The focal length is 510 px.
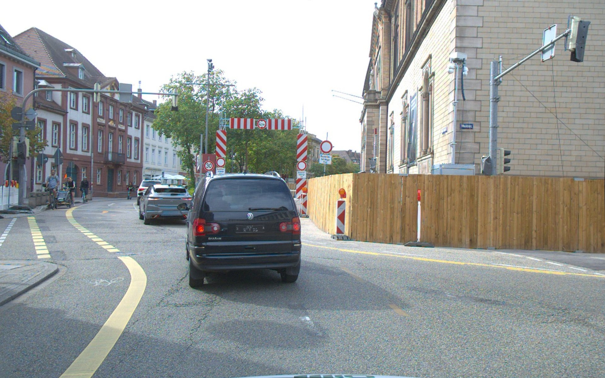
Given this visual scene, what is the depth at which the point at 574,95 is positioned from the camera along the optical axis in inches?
774

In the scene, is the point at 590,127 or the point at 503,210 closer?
the point at 503,210

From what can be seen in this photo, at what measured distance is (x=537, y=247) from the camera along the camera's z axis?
47.5 feet

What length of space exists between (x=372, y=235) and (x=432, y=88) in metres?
11.7

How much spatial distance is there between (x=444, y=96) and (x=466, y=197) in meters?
8.05

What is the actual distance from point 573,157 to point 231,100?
37.7 m

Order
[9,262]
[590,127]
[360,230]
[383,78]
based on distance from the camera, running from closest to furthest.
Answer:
[9,262]
[360,230]
[590,127]
[383,78]

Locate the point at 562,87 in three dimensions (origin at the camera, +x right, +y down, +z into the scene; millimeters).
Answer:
(9855, -3645, 19684)

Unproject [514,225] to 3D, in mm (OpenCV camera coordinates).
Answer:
(5910, 1075, 14538)

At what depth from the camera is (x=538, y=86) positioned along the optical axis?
64.7 ft

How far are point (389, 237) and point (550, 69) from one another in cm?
1013

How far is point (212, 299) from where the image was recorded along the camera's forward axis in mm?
7167

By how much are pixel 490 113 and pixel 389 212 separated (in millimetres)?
7111

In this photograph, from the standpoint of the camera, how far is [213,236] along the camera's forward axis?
7135 mm

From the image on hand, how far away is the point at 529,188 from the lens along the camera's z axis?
574 inches

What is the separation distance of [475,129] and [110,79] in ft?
164

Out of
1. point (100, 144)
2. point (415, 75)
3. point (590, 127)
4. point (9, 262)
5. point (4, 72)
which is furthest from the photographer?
point (100, 144)

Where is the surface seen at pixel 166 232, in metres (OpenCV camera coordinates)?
(-4.54, 1.43, 16.40)

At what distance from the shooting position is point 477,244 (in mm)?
14534

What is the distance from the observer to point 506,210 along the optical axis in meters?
14.6

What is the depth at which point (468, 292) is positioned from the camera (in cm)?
787

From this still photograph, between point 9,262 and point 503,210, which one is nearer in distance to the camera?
point 9,262
